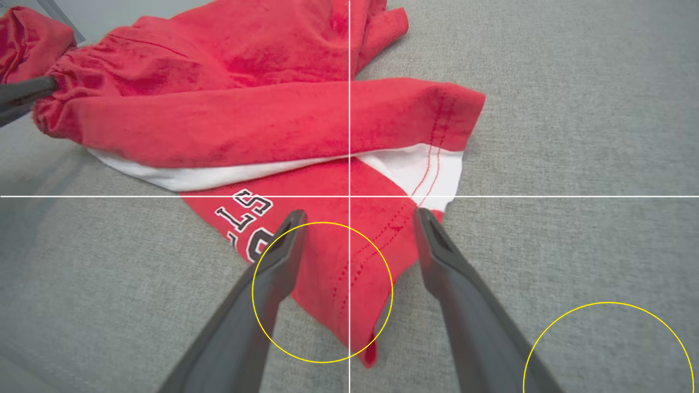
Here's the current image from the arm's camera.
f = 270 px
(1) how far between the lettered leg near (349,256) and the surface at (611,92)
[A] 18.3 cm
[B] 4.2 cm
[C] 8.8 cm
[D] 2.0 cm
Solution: A
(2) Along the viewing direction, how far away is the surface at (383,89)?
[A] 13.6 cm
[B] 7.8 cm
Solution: A
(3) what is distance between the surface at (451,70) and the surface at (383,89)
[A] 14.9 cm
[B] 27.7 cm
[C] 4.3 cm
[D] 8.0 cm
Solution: D
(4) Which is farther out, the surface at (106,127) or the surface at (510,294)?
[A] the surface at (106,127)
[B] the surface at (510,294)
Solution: A
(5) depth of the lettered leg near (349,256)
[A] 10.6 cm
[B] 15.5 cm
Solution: A
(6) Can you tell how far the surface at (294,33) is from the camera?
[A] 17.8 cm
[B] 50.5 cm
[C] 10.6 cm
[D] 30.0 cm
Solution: A
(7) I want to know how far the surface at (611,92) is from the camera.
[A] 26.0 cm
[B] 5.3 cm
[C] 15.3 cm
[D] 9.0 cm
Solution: C
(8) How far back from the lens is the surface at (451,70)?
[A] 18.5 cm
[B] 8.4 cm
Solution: A
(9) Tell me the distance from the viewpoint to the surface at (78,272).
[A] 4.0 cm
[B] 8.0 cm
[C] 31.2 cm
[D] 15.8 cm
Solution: D
